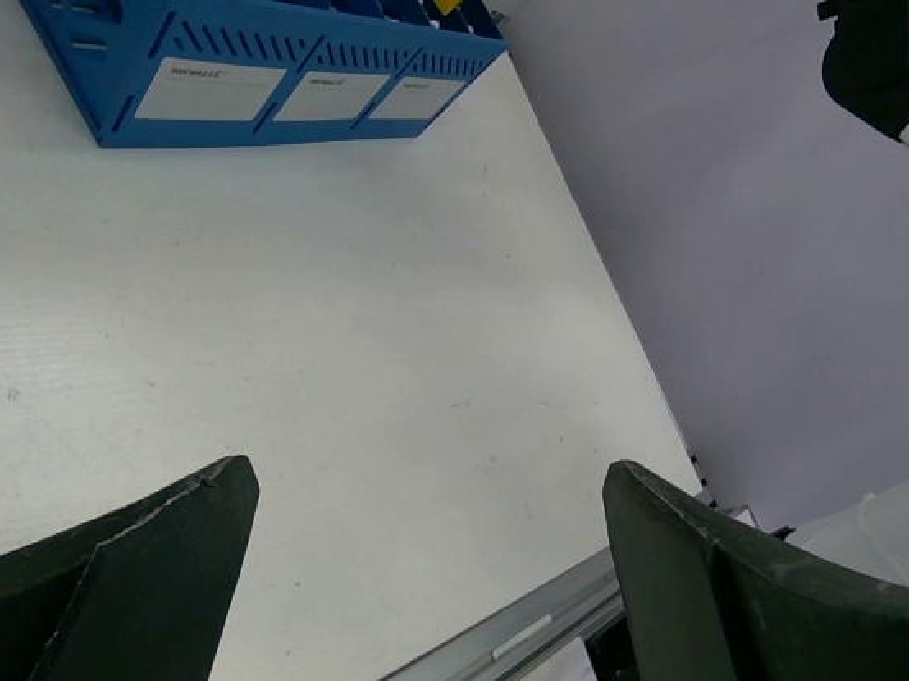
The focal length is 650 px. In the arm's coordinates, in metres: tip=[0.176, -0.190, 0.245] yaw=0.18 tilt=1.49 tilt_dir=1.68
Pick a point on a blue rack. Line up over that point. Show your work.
Blue rack: pixel (158, 73)
Spot straight below the gripper: (101, 637)
Error right in the picture ≈ -0.076 m, after correcting for the viewing angle (in raw pixels, the point is right of the landing spot)
Error up in the picture ≈ 0.275 m
Picture right, in the arm's axes = (cos(yaw), sin(yaw)) = (cos(0.18), sin(0.18)) = (0.984, 0.179)
Picture up, in the arm's axes = (-sin(yaw), cos(yaw)) = (-0.179, 0.984)
Move = error right × picture right + error up × picture up = -0.076 × (0.984, 0.179) + 0.275 × (-0.179, 0.984) = (-0.124, 0.257) m
New position = tip + move = (0.176, -0.190) + (-0.124, 0.257) = (0.052, 0.067) m
Distance to move = √((-0.124)² + 0.257²) = 0.285 m
Lined up to begin with (within 0.02 m)? 0.285 ≥ 0.02, so no
